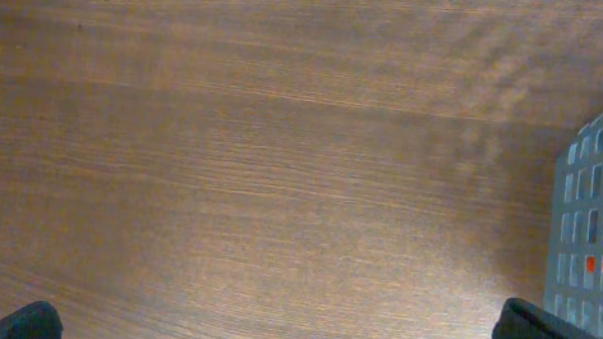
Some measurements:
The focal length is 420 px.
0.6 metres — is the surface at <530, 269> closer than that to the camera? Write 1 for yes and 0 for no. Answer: 1
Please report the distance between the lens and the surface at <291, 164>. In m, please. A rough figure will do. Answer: Roughly 0.44 metres
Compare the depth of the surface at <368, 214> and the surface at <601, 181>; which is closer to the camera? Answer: The surface at <601, 181>
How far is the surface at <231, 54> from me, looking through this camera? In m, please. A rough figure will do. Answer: Roughly 0.46 metres
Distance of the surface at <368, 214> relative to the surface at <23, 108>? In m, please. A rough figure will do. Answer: Roughly 0.41 metres
